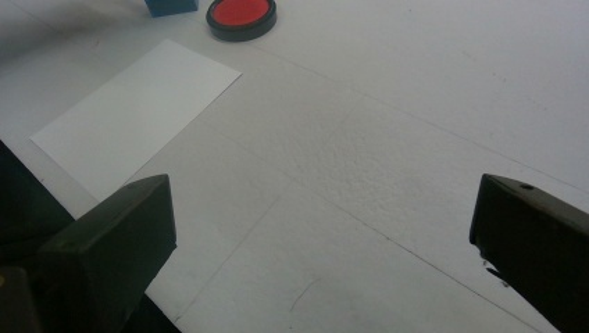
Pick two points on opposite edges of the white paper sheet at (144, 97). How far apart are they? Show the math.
Actual span: about 14.6 cm
Edge pixels: (66, 170), (194, 52)
Apparent span = sqrt((194 - 66)^2 + (170 - 52)^2) = 174 px
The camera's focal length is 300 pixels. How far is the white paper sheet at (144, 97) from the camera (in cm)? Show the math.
Distance = focal length * actual span / apparent span = 300 * 14.6 / 174 = 25.2 cm
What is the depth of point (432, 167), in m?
0.197
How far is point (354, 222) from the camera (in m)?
0.183
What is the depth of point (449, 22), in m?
0.272
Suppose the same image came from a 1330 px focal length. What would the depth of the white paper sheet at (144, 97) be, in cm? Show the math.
Distance = focal length * actual span / apparent span = 1330 * 14.6 / 174 = 111.6 cm
